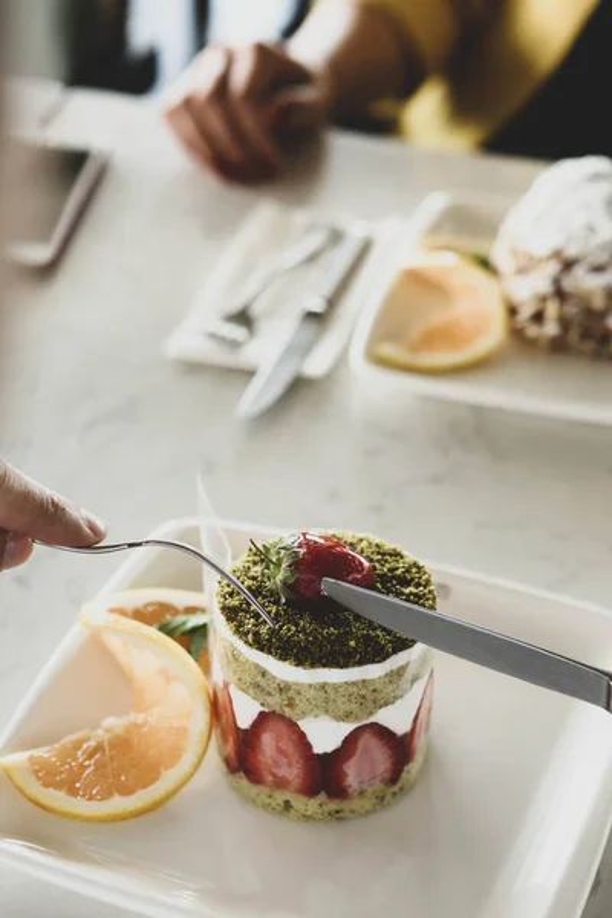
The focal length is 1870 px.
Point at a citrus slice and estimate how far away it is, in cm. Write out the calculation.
Location: (441, 315)
Edges: (372, 355), (498, 282)
Apparent size = √((498 − 372)² + (355 − 282)²) = 146 px
Real size ≈ 7.1 cm
Distance = focal length × real size ÷ apparent size = 1870 × 7.1 ÷ 146 = 90.9 cm
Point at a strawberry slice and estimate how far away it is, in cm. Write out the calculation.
Location: (419, 722)
Edges: (407, 764), (432, 673)
Apparent size = √((432 − 407)² + (764 − 673)²) = 94 px
Real size ≈ 3.3 cm
Distance = focal length × real size ÷ apparent size = 1870 × 3.3 ÷ 94 = 65.6 cm
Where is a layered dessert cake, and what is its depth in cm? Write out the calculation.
Location: (320, 680)
Edges: (317, 533), (323, 817)
Apparent size = √((323 − 317)² + (817 − 533)²) = 284 px
Real size ≈ 9.7 cm
Distance = focal length × real size ÷ apparent size = 1870 × 9.7 ÷ 284 = 63.9 cm
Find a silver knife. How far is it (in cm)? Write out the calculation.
Location: (302, 331)
Edges: (245, 418), (361, 234)
Apparent size = √((361 − 245)² + (418 − 234)²) = 218 px
Real size ≈ 10.4 cm
Distance = focal length × real size ÷ apparent size = 1870 × 10.4 ÷ 218 = 89.2 cm
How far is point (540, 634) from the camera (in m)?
0.695
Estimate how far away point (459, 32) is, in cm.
120.9
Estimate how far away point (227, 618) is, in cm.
63.8
